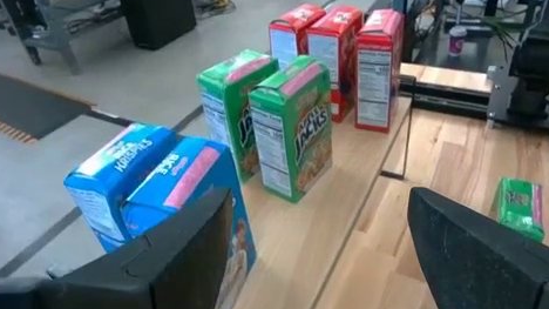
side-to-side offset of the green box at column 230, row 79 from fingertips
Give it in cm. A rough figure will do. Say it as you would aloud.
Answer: left by seven centimetres
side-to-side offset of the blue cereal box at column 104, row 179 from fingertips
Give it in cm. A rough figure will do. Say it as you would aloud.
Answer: left by thirteen centimetres
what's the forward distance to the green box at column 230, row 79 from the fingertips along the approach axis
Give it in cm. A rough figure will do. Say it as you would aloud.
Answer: twenty-five centimetres
